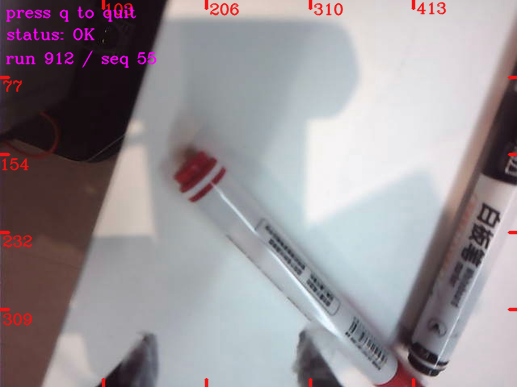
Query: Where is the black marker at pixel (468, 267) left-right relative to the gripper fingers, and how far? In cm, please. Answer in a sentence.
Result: My estimate is 8.3 cm to the right.
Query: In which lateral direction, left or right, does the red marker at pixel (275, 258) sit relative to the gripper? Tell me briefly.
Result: Right, I think.
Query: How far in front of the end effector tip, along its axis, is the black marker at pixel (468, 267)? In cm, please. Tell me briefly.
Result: About 3.9 cm, forward only.
